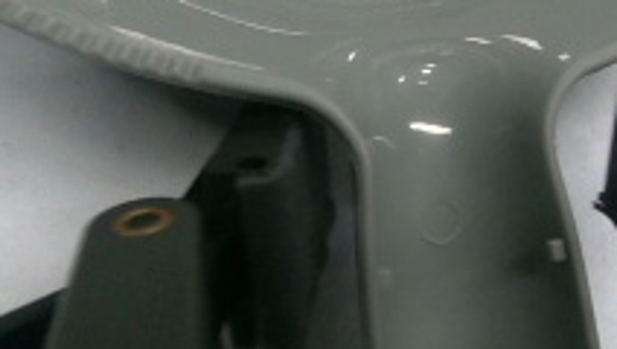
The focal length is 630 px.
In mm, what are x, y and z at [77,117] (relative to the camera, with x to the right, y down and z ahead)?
(-35, -9, 106)

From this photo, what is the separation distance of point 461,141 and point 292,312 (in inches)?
1.43

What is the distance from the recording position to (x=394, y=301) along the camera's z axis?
0.276 ft

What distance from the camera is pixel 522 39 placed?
0.10 metres

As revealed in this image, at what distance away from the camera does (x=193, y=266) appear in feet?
0.21

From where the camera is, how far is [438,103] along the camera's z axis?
95 mm

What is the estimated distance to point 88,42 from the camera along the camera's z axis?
8.0 centimetres

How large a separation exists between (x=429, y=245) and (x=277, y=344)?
2.5 cm

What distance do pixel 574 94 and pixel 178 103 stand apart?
69mm

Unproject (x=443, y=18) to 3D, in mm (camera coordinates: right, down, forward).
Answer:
(22, -26, 102)

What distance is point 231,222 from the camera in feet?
0.25

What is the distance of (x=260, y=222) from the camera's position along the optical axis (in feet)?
0.24

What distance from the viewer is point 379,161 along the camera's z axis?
91 millimetres

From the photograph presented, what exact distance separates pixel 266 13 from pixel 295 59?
0.038 feet

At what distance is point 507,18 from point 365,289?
0.05 metres

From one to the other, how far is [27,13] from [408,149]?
50mm

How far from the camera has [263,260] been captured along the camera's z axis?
0.07 m

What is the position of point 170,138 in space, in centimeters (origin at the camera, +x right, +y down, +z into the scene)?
(-2.1, -0.6, 10.7)

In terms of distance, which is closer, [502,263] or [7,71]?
[502,263]

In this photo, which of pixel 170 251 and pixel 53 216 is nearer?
pixel 170 251

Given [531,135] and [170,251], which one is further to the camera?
[531,135]
